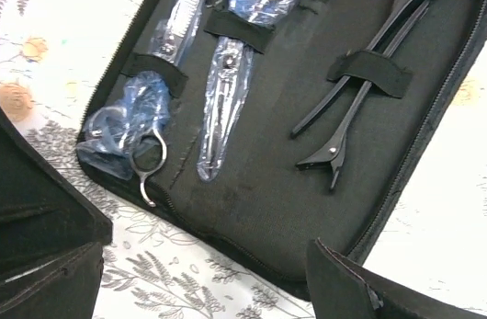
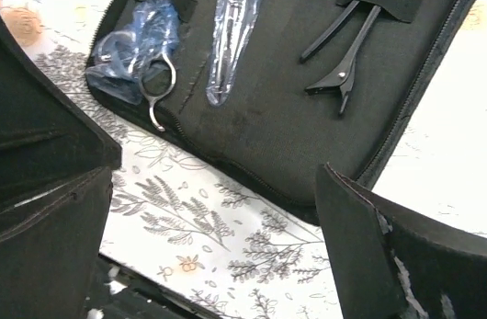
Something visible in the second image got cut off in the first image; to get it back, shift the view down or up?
down

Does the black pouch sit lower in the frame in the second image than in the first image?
no

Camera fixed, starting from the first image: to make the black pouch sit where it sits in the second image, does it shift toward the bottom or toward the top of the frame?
toward the top

